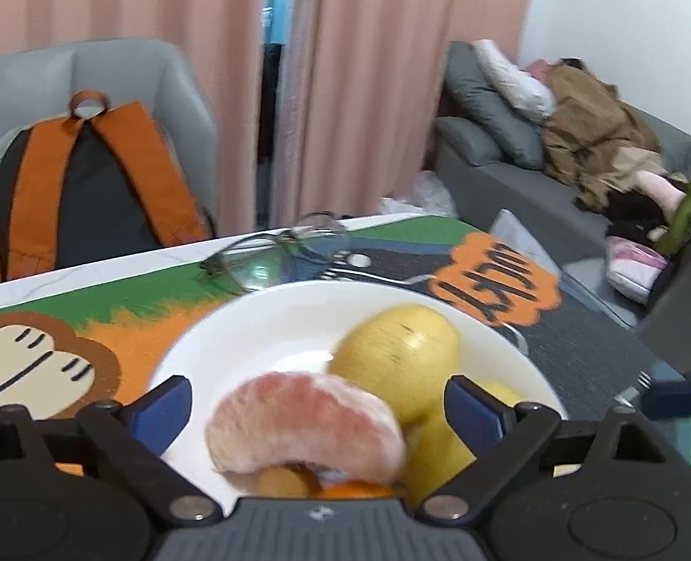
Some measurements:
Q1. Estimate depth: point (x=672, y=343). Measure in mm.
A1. 750 mm

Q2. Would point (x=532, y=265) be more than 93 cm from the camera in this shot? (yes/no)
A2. No

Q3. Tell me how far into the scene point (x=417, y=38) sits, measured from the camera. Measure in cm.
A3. 160.2 cm

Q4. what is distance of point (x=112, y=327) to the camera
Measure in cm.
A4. 25.4 cm

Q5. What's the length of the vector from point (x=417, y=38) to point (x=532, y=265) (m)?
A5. 1.559 m

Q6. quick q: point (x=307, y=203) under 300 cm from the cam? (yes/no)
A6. Yes

